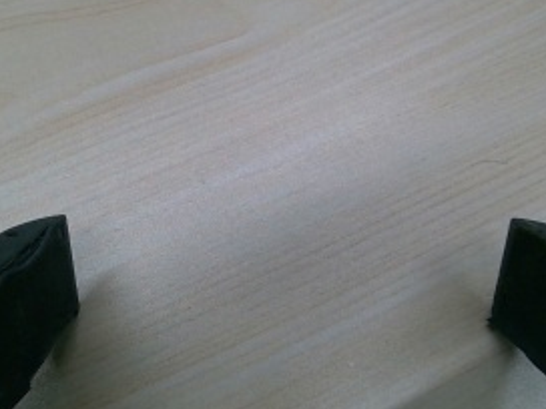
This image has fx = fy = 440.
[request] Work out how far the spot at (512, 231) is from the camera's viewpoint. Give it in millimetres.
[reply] 81 mm
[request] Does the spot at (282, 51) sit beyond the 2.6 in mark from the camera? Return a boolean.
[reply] true
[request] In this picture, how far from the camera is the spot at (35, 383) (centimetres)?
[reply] 9 cm
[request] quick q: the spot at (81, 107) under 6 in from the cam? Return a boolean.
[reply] true
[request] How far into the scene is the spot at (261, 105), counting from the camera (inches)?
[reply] 5 in
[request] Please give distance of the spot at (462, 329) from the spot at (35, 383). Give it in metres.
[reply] 0.09 m
